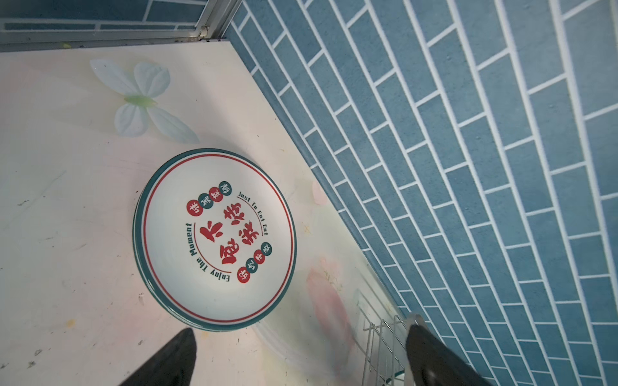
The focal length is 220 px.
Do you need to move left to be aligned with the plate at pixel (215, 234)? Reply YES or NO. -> YES
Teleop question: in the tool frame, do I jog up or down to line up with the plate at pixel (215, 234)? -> It's down in the gripper's frame.
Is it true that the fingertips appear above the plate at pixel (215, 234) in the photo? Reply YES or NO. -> NO.
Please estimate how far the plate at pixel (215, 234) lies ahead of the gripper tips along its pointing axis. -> 6.4 inches from the fingertips.
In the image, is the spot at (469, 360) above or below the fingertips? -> In the image, the spot at (469, 360) is below the fingertips.
